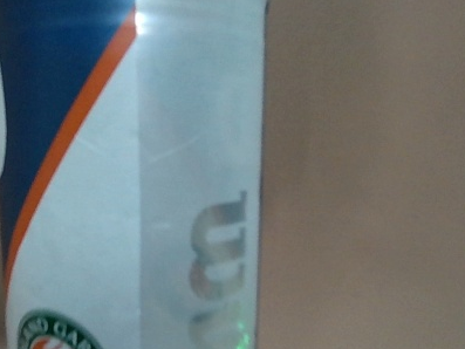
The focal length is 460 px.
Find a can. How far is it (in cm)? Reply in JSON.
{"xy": [128, 36], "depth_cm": 9.0}
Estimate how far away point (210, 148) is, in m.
0.10
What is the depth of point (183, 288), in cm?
10.2
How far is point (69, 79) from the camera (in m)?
0.09
